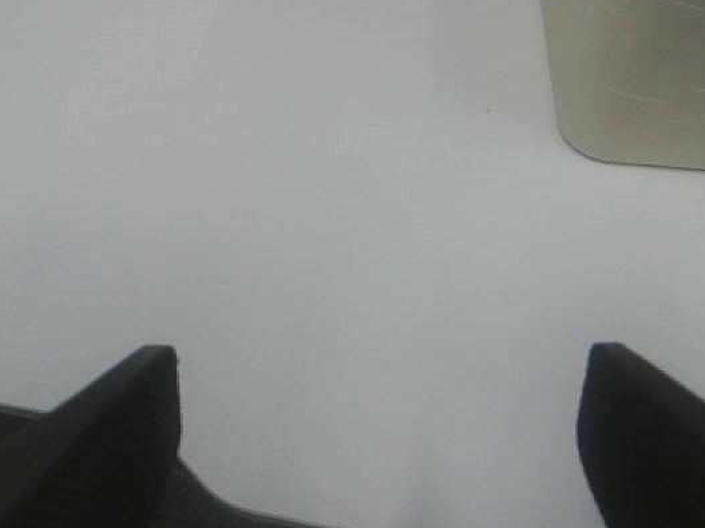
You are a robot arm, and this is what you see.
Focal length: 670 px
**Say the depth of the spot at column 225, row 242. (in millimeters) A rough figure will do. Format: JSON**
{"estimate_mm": 378}

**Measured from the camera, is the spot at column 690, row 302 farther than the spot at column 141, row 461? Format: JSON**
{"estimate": true}

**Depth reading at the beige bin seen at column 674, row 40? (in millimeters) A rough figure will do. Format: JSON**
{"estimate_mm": 322}

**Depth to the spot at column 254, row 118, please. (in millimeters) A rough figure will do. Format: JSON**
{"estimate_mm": 424}

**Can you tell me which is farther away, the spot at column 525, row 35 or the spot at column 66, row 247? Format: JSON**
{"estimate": "spot at column 525, row 35"}

